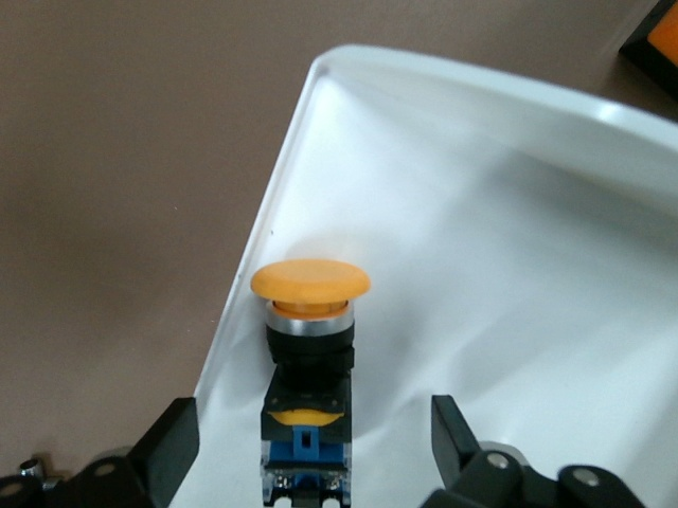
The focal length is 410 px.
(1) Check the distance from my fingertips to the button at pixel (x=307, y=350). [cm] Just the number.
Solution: 4.1
